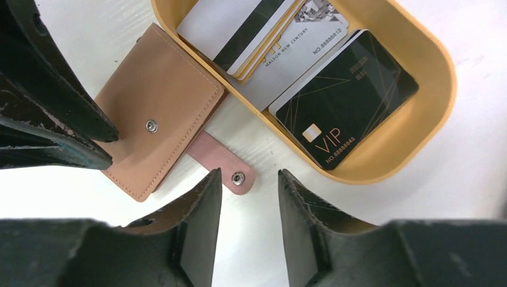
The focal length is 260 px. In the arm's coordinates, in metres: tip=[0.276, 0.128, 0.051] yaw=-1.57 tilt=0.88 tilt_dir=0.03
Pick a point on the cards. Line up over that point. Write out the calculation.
Cards: pixel (343, 98)
Spot straight below the gripper: (251, 167)
Offset right in the picture ≈ 0.062 m
Offset up in the picture ≈ 0.048 m
Picture right, in the arm's axes = (cos(yaw), sin(yaw)) = (cos(-1.57), sin(-1.57)) = (0.001, -1.000)
Picture up, in the arm's axes = (-sin(yaw), cos(yaw)) = (1.000, 0.001)
Move = offset right × picture right + offset up × picture up = 0.062 × (0.001, -1.000) + 0.048 × (1.000, 0.001) = (0.048, -0.062) m
Goal = tip + move = (0.276, 0.128) + (0.048, -0.062) = (0.324, 0.066) m
Distance to move = √(0.048² + (-0.062)²) = 0.078 m
Lined up before the move (within 0.02 m)? 0.078 ≥ 0.02, so no
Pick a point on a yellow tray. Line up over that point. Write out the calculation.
Yellow tray: pixel (427, 128)
Spot straight below the gripper: (251, 167)
Offset right in the picture ≈ 0.103 m
Offset up in the picture ≈ 0.026 m
Picture right, in the arm's axes = (cos(yaw), sin(yaw)) = (cos(-1.57), sin(-1.57)) = (0.001, -1.000)
Picture up, in the arm's axes = (-sin(yaw), cos(yaw)) = (1.000, 0.001)
Move = offset right × picture right + offset up × picture up = 0.103 × (0.001, -1.000) + 0.026 × (1.000, 0.001) = (0.026, -0.103) m
Goal = tip + move = (0.276, 0.128) + (0.026, -0.103) = (0.302, 0.025) m
Distance to move = √(0.026² + (-0.103)²) = 0.106 m
Lined up before the move (within 0.02 m)? 0.106 ≥ 0.02, so no
